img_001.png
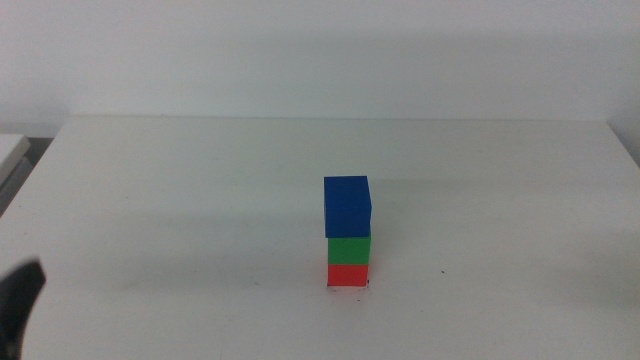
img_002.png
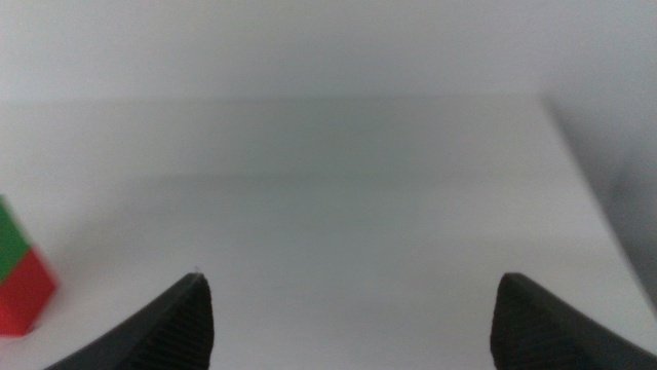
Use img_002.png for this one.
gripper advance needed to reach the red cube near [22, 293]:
201 mm
